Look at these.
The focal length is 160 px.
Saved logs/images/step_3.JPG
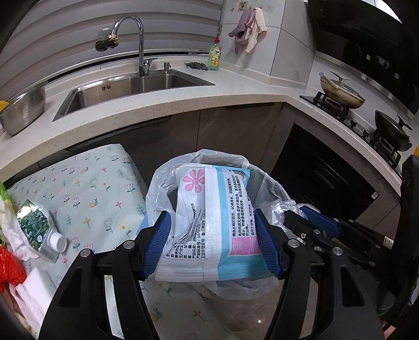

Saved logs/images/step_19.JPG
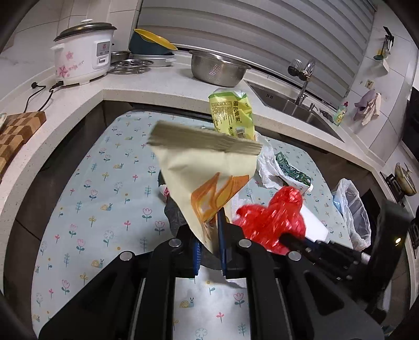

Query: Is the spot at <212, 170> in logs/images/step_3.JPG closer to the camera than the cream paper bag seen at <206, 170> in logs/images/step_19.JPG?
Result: no
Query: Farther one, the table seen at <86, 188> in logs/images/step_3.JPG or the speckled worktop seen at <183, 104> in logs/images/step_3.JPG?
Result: the speckled worktop
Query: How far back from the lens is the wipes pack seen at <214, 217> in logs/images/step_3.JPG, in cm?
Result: 10.4cm
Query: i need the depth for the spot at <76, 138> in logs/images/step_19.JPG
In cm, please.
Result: 30.3cm
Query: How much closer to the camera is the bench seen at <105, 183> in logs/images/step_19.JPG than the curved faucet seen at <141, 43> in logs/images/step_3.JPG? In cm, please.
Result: 27.4cm
